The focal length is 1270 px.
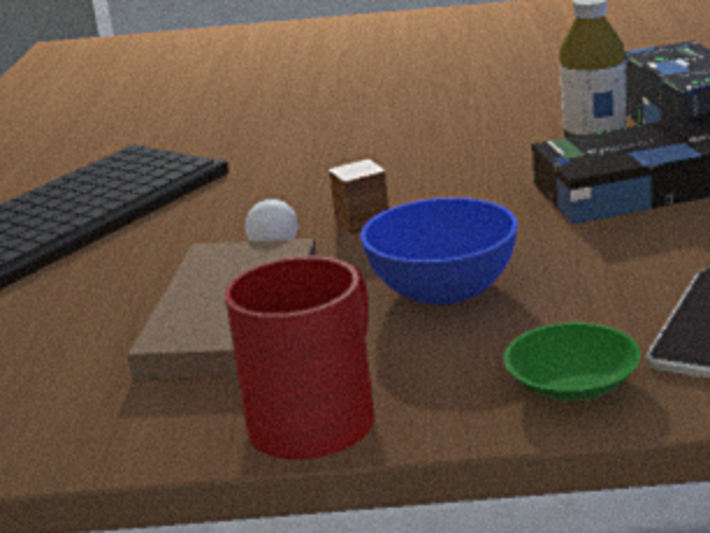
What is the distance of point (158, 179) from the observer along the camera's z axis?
3.914ft

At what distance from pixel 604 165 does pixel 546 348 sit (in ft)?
0.838

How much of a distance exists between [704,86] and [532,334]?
40.0 centimetres

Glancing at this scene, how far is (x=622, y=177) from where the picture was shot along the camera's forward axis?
3.387ft

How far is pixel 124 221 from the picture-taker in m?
1.138

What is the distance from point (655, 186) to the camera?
1.042m

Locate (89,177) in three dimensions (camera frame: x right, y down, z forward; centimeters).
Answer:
(-25.0, -8.5, 121.9)

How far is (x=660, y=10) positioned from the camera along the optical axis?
1616mm

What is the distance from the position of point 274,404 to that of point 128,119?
0.737 m

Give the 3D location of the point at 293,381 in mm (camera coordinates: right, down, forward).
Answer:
(-36, 67, 752)

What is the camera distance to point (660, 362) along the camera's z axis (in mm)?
814

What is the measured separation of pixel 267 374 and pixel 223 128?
649mm

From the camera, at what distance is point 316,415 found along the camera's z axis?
2.505ft

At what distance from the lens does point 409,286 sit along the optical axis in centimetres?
90.7

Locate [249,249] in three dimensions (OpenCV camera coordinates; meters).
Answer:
(-0.083, -0.014, 1.015)

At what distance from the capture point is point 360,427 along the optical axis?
78.5 centimetres
